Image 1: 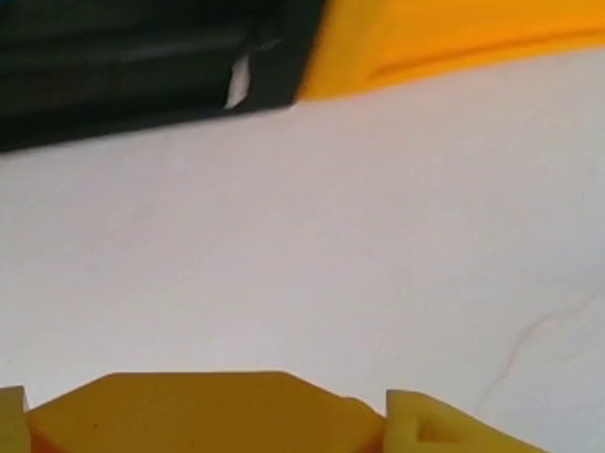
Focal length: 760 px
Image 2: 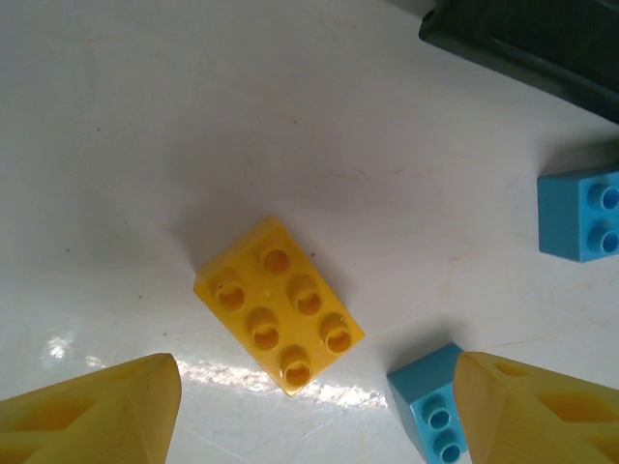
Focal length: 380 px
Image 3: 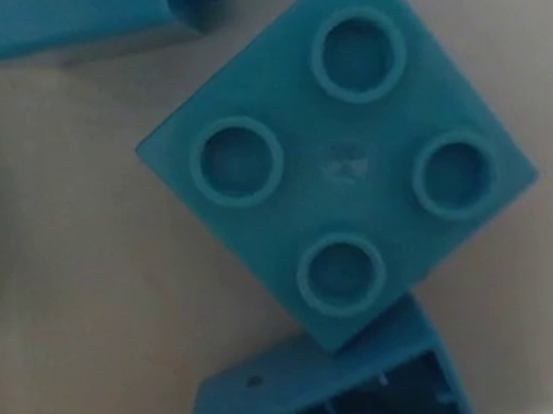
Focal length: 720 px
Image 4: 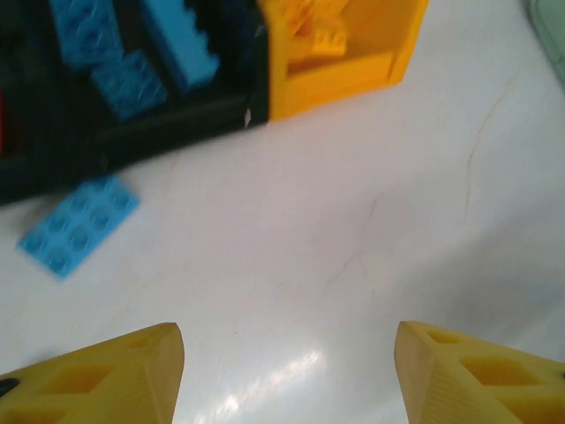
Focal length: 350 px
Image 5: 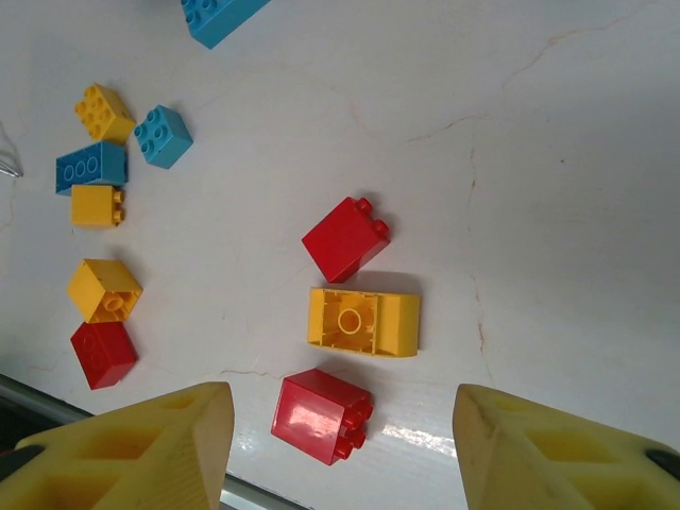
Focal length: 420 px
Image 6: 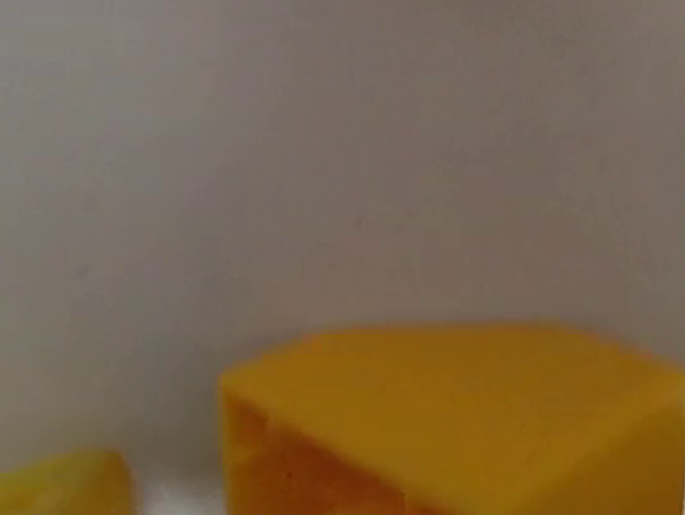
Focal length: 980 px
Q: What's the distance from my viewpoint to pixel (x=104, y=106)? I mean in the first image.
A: Approx. 15.2 cm
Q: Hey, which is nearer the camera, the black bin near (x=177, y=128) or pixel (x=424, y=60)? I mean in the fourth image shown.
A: The black bin near (x=177, y=128)
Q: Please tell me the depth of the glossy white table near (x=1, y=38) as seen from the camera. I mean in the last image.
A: Approx. 8.7 cm
